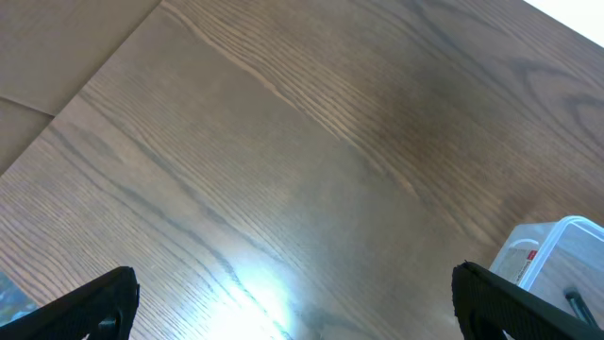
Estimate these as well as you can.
[INFO] fingertips → the container at pixel (535, 269): 0.33 meters
